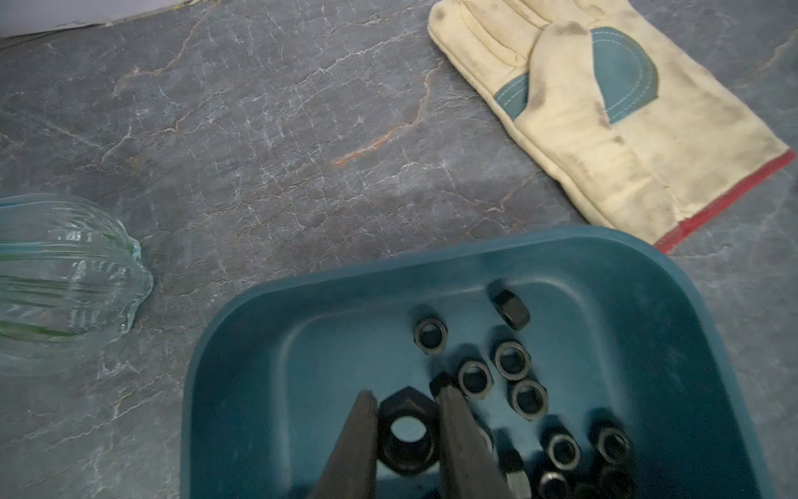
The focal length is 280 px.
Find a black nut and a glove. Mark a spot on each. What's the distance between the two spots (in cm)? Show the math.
Black nut: at (408, 406), depth ≈ 7.7 cm
Glove: at (652, 146), depth ≈ 19.3 cm
Difference across the image ≈ 20.1 cm
Depth difference = 19.3 − 7.7 = 11.6 cm
Total distance = √(difference across the image² + depth difference²) = √(20.1² + 11.6²) = 23.2 cm
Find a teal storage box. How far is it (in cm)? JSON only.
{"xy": [309, 340], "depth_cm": 20.0}
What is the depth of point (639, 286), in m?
0.142
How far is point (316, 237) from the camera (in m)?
0.217
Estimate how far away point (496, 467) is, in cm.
6.4
